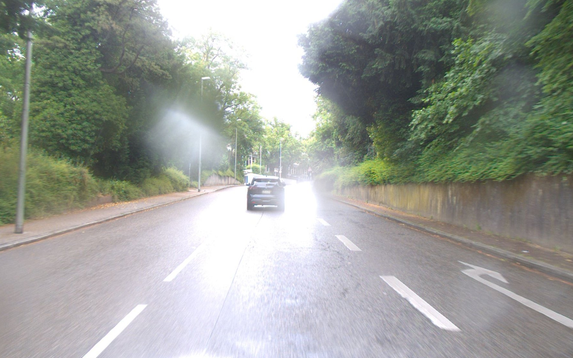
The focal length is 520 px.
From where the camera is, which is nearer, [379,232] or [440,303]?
[440,303]

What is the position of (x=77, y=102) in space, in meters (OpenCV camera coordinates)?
(-9.52, -3.31, 23.65)

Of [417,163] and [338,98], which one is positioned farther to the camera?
[338,98]

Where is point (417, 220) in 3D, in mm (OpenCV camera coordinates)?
(4723, 1441, 18730)

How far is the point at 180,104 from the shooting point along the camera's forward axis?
3301 cm

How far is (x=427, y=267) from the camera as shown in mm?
9161

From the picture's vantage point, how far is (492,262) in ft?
32.3

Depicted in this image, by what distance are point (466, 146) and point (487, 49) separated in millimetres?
3830

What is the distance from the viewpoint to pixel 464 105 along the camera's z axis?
1540 cm

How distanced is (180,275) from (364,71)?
602 inches

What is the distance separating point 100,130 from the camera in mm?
24765

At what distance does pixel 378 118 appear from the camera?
23.8 metres

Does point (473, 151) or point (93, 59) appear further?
point (93, 59)

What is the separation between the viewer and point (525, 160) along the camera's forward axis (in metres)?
12.9

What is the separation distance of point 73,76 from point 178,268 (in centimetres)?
1825

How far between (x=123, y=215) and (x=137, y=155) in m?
11.5

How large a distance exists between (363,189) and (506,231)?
2173 centimetres

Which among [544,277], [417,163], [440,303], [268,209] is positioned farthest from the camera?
[268,209]

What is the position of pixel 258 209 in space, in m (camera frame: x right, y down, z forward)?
(-1.33, 1.36, 24.29)

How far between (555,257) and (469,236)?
358cm

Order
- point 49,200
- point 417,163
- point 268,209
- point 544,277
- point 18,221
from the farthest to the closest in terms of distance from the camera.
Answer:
point 268,209 > point 417,163 > point 49,200 > point 18,221 > point 544,277

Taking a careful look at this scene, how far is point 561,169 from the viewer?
11.2 meters

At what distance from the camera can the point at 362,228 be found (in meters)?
16.2
